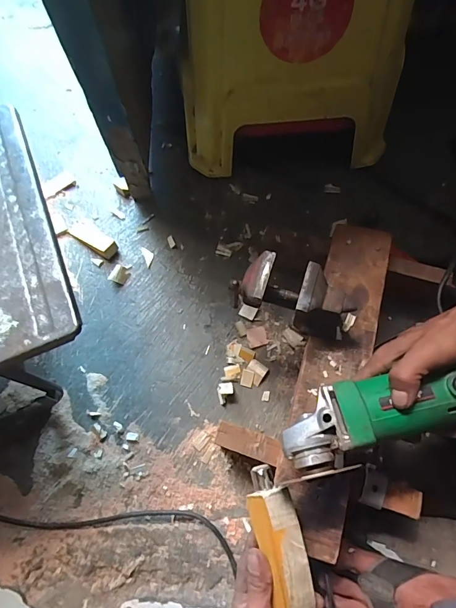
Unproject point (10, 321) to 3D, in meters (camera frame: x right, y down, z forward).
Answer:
(-0.205, 0.017, 0.348)

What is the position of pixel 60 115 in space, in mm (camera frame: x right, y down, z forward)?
(-352, -398, 778)

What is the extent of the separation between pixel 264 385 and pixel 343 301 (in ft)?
0.653

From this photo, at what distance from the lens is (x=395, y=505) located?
0.423 meters

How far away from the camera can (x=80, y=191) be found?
2.300 ft

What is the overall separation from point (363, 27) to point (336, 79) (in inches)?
2.59

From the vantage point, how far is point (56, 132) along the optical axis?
0.756 metres

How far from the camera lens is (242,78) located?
542mm

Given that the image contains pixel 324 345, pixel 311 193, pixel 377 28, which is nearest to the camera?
pixel 324 345

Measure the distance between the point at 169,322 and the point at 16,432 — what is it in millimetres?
270

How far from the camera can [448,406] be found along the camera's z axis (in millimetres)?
334

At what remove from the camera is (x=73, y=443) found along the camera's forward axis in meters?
0.529

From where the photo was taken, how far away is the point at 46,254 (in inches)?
14.80

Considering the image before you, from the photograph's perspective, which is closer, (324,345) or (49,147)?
(324,345)

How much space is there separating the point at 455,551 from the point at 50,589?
1.669ft

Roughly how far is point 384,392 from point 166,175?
0.556 m

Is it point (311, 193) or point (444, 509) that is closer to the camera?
point (444, 509)

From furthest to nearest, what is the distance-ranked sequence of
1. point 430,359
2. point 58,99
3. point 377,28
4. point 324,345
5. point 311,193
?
point 58,99, point 311,193, point 377,28, point 324,345, point 430,359

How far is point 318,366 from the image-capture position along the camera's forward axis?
1.492ft

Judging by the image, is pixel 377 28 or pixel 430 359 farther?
pixel 377 28

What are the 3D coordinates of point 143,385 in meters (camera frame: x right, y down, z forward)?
(-0.129, 0.125, 0.562)

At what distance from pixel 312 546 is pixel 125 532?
0.250 meters

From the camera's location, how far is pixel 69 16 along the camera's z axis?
1.371 ft
